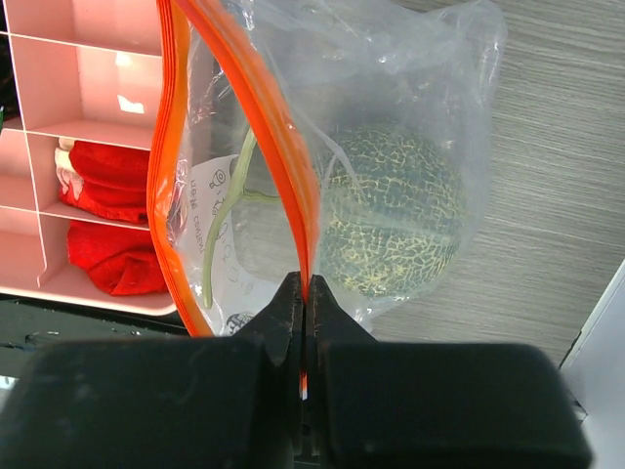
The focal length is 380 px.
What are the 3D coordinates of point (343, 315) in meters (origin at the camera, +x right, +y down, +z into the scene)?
(0.007, 0.020, 0.097)

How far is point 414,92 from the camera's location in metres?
0.294

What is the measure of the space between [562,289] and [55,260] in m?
0.451

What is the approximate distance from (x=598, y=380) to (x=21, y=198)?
0.583m

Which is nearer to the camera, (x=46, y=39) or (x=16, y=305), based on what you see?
(x=46, y=39)

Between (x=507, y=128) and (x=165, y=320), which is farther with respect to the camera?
(x=165, y=320)

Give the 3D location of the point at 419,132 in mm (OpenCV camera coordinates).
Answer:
(82, -79, 298)

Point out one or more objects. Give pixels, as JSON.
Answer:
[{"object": "zipper", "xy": [305, 209]}]

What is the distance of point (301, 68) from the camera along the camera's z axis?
295 mm

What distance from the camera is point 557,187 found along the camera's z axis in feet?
1.065

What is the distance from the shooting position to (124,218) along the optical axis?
0.921 feet

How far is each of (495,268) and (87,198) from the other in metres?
0.352

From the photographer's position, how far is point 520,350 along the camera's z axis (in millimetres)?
35

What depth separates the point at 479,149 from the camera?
0.308 metres

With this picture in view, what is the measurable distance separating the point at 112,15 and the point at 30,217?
0.646 feet

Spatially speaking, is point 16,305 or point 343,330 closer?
point 343,330

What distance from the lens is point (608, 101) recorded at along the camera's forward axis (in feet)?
0.970

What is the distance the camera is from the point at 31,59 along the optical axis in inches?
9.87
